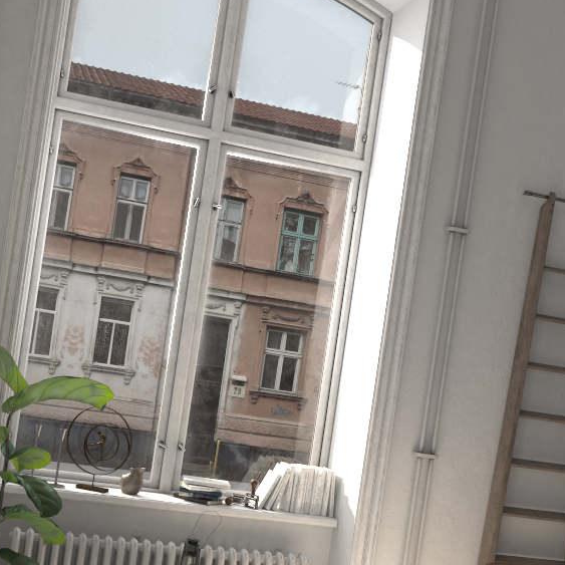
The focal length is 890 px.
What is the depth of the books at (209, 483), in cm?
466.2
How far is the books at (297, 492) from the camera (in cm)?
477.5
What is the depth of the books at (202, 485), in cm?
463.8
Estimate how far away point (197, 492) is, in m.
4.638
